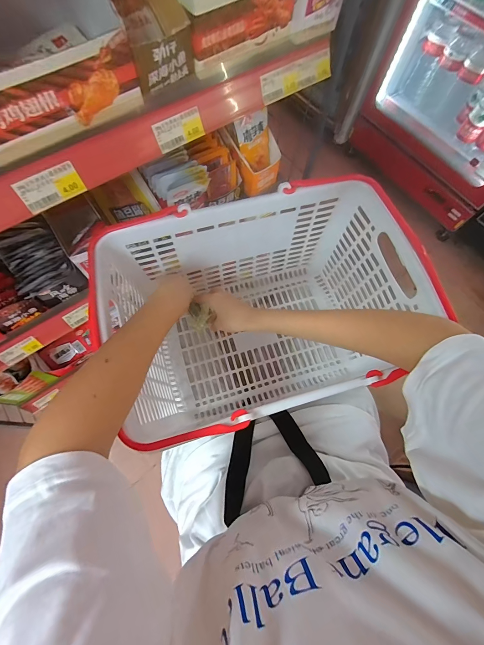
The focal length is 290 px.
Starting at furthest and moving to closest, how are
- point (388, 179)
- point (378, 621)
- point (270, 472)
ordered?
point (388, 179) → point (270, 472) → point (378, 621)

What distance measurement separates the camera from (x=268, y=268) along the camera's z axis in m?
0.604

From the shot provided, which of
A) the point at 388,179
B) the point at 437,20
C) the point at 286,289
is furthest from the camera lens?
the point at 388,179

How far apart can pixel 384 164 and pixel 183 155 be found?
124.9 centimetres

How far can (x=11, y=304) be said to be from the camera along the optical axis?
41.9cm

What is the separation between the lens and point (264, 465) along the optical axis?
45.8cm

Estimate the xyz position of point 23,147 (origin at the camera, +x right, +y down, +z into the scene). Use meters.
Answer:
(-0.213, -0.170, 0.285)

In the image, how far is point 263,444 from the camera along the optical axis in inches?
19.28

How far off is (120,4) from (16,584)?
1.705ft

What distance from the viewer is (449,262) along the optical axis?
132.7 centimetres

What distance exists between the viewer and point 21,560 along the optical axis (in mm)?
180

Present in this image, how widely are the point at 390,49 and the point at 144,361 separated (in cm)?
143.6

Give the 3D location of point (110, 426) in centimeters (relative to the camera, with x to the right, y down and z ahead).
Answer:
(-11.9, 9.4, 26.5)

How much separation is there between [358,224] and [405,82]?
1.207 m

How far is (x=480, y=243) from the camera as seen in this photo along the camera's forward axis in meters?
1.199

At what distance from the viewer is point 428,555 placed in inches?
8.49

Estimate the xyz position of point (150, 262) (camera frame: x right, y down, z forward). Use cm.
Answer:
(-15.1, -9.9, 48.4)

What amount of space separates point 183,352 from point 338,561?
0.411 m

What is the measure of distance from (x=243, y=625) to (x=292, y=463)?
266mm

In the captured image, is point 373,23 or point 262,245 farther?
point 373,23

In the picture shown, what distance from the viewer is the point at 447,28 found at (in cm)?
104.5

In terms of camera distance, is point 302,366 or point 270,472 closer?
point 270,472

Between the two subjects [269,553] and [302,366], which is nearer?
[269,553]
